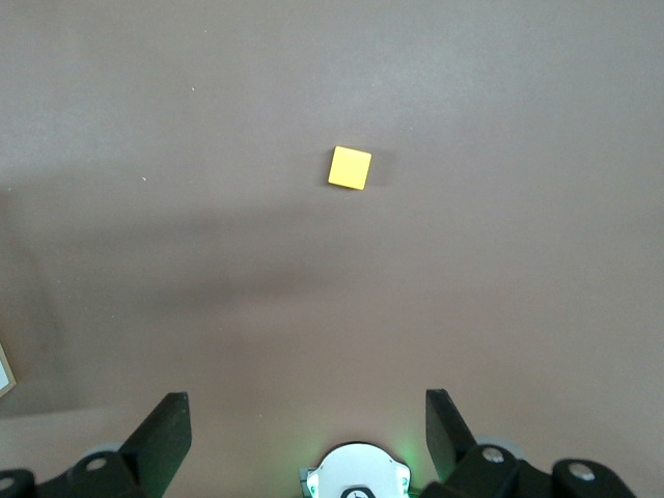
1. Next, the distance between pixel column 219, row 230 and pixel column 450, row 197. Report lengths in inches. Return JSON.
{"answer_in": 14.1}
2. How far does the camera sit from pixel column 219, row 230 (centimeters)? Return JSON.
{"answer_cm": 62.3}
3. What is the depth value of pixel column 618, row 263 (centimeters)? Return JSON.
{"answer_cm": 62.9}
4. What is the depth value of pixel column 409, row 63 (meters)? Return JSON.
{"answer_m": 0.554}
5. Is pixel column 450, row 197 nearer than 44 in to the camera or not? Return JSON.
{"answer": true}
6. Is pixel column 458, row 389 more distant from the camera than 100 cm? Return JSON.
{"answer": false}
